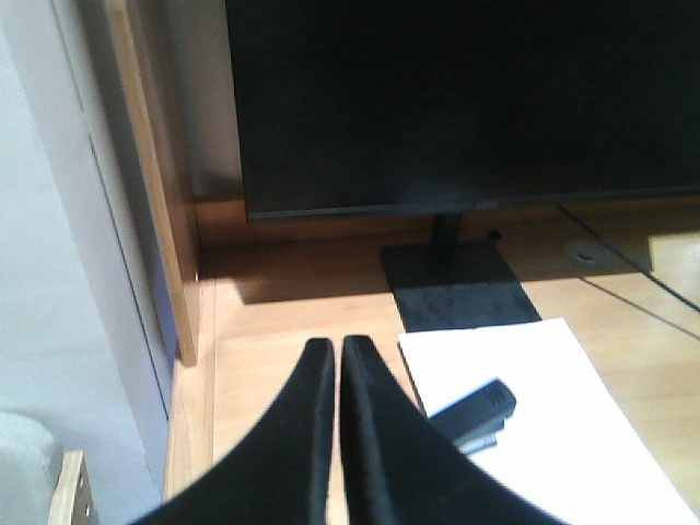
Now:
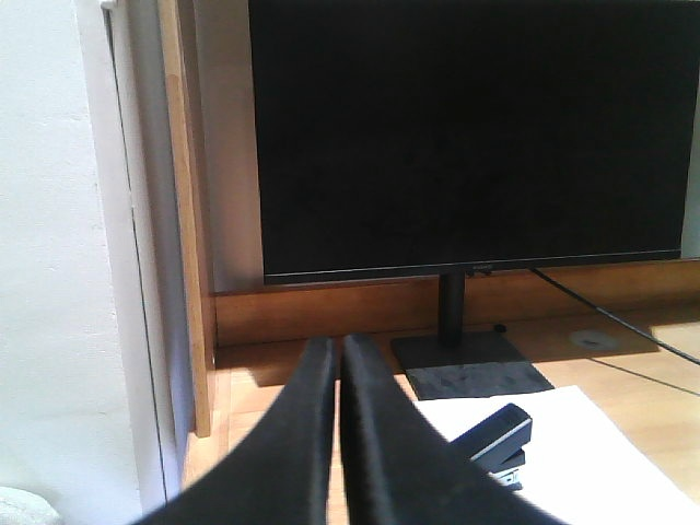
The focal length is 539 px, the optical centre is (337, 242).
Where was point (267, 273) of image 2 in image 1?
[250, 211]
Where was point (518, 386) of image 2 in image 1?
[505, 315]
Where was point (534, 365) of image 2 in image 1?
[523, 287]
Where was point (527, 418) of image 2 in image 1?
[511, 398]
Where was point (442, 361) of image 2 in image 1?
[431, 280]
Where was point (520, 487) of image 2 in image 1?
[495, 442]
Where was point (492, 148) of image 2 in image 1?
[518, 75]
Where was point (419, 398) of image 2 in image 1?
[406, 329]
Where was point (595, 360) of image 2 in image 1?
[586, 280]
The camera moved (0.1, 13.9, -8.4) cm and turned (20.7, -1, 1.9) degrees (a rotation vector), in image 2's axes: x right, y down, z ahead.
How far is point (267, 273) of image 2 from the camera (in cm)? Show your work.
Match in image 1: (250, 211)
Lens distortion: small
Corrected for the turn = (250, 211) rotated by (-20.7, 1, -1.9) degrees = (258, 414)
Disparity in y = 414 - 273 = 141 px
Pixels from centre = 414 - 242 = 172 px
Depth = (focal length * move down - pixels from centre * move ahead) / disparity = (539 * 13.9 - 172 * (-8.4)) / 141 = (7492.1 - (-1444.8)) / 141 = 8936.9 / 141 = 63.4 cm
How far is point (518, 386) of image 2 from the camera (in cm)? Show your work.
Match in image 1: (505, 315)
Lens distortion: small
Corrected for the turn = (505, 315) rotated by (-20.7, 1, -1.9) degrees = (543, 528)
Disparity in y = 528 - 386 = 142 px
Pixels from centre = 528 - 242 = 286 px
Depth = (focal length * move down - pixels from centre * move ahead) / disparity = (539 * 13.9 - 286 * (-8.4)) / 142 = (7492.1 - (-2402.4)) / 142 = 9894.5 / 142 = 69.7 cm
